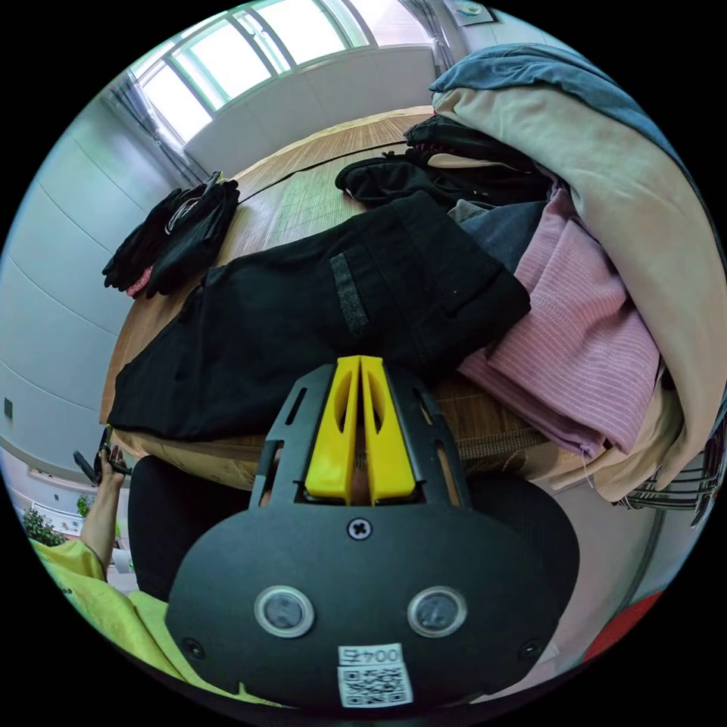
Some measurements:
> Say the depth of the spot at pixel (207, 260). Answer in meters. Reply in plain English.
The camera is separated from the spot at pixel (207, 260) by 0.403m.
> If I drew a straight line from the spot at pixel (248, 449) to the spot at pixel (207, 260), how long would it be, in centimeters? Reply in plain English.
Between the spot at pixel (248, 449) and the spot at pixel (207, 260), the distance is 48.7cm.
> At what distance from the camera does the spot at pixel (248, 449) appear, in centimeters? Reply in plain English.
The distance between the lens and the spot at pixel (248, 449) is 21.6cm.
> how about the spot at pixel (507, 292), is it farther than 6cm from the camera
Yes
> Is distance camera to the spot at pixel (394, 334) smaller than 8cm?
No
